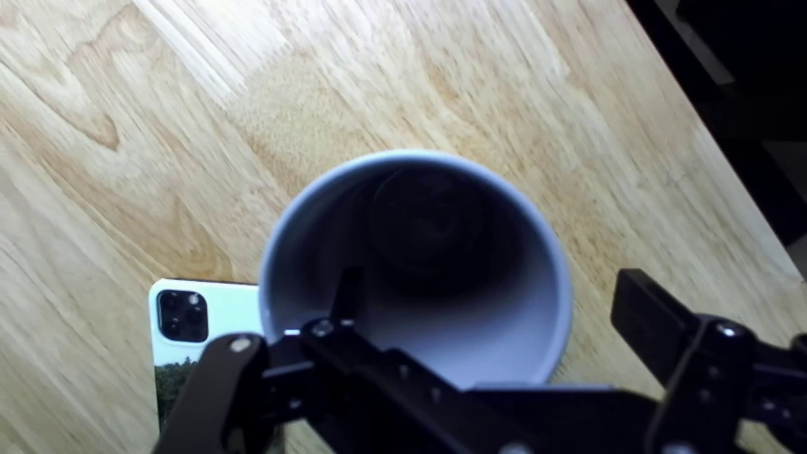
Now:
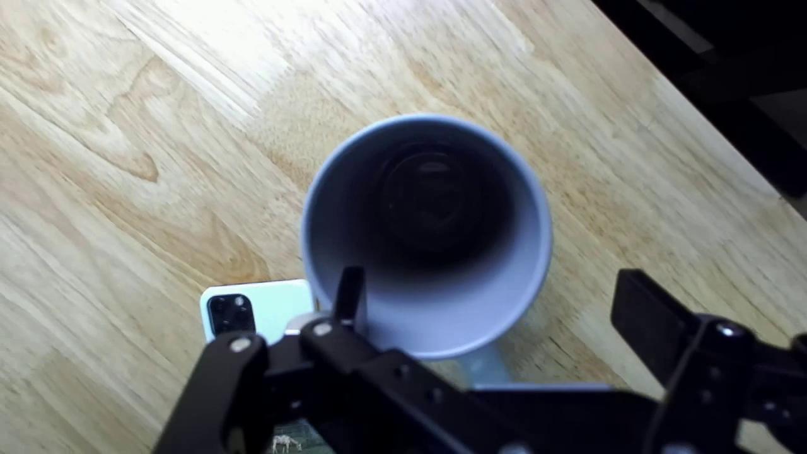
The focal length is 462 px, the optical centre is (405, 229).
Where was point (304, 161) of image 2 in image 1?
[288, 154]
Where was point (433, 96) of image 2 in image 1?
[446, 106]
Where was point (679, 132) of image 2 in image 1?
[710, 193]
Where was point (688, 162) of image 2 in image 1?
[713, 227]
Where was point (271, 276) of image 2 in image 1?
[234, 276]
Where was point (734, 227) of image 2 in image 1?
[747, 305]
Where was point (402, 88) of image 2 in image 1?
[413, 91]
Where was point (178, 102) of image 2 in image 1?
[151, 62]
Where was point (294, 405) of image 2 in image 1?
on the gripper
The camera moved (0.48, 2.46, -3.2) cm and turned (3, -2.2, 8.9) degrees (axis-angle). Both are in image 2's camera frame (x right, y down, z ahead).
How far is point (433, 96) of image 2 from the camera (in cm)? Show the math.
In image 1: (446, 106)
Lens distortion: small
Without the rotation = (446, 106) rotated by (-3, 2.2, -8.9) degrees = (446, 125)
Shift in y = 125 - 96 = 29 px
Pixels from centre = 125 - 229 = -104 px
Depth = (focal length * move down - pixels from centre * move ahead) / shift = (462 * 2.46 - (-104) * (-3.2)) / 29 = (1136.52 - 332.8) / 29 = 803.72 / 29 = 27.7 cm
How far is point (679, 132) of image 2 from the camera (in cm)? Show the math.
In image 1: (710, 193)
Lens distortion: small
Without the rotation = (710, 193) rotated by (-3, 2.2, -8.9) degrees = (727, 167)
Shift in x = 727 - 679 = 48 px
Pixels from centre = 727 - 405 = 322 px
Depth = (focal length * move right - pixels from centre * move ahead) / shift = (462 * 0.48 - 322 * (-3.2)) / 48 = (221.76 - (-1030.4)) / 48 = 1252.16 / 48 = 26.1 cm
